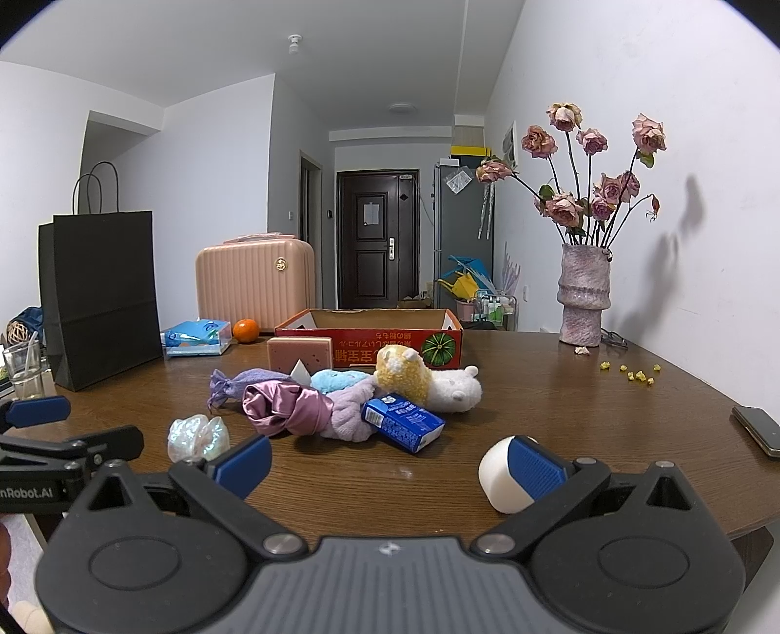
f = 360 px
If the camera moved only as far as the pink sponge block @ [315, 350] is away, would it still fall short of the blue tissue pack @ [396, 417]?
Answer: No.
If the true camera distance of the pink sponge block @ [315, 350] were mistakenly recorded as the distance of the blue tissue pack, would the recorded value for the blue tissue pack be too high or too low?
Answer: Too high.
